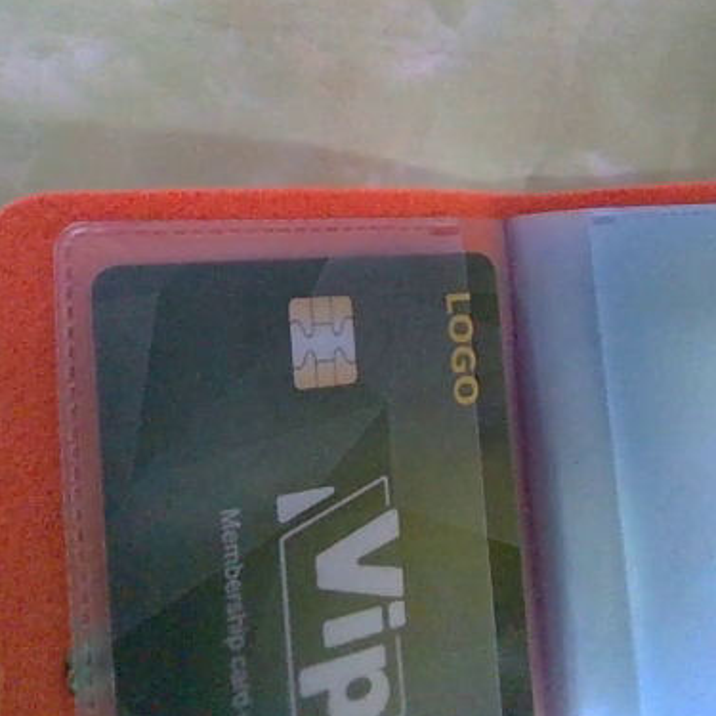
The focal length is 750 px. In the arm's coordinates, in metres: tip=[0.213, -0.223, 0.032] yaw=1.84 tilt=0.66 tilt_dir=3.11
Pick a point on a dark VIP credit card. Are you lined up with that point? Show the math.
Dark VIP credit card: at (314, 531)
Spot straight below the gripper: (388, 499)
Error right in the image ≈ -0.009 m
Error up in the image ≈ -0.004 m
Image right, in the arm's axes = (cos(yaw), sin(yaw)) = (cos(1.84), sin(1.84)) = (-0.266, 0.964)
Image up, in the arm's axes = (-sin(yaw), cos(yaw)) = (-0.964, -0.266)
Move = error right × image right + error up × image up = -0.009 × (-0.266, 0.964) + (-0.004) × (-0.964, -0.266) = (0.006, -0.008) m
Target = tip + move = (0.213, -0.223) + (0.006, -0.008) = (0.219, -0.231) m
Distance to move = √(0.006² + (-0.008)²) = 0.010 m
Lined up (within 0.02 m)? 0.010 < 0.02, so yes
